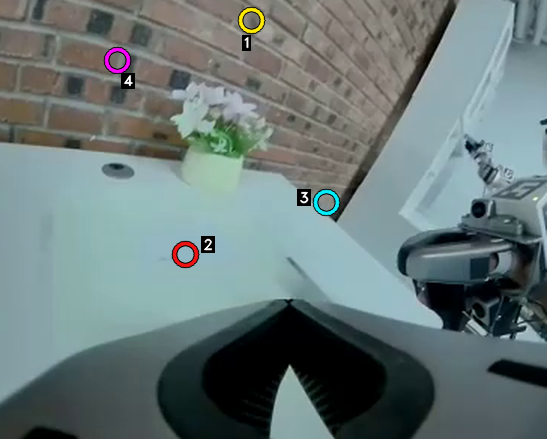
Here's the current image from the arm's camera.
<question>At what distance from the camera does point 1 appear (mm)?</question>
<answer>377</answer>
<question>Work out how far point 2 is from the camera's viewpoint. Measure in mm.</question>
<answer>299</answer>
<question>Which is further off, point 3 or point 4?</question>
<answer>point 3</answer>
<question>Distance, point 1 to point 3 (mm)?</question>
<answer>882</answer>
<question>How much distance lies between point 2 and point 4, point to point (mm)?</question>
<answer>365</answer>
